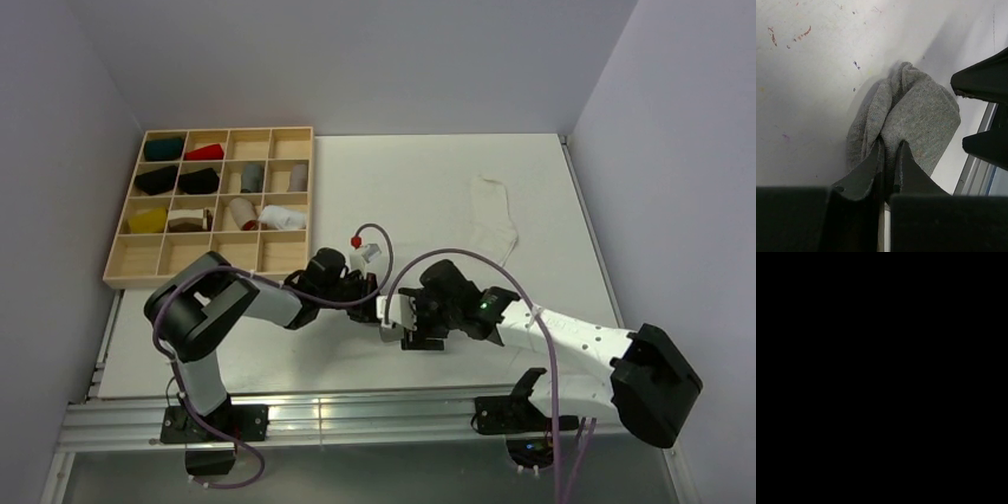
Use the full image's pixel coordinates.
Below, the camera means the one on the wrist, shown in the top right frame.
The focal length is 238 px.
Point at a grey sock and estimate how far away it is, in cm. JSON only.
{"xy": [913, 113], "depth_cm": 14.7}
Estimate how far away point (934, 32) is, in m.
0.22
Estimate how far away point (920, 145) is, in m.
0.15
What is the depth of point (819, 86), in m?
0.14
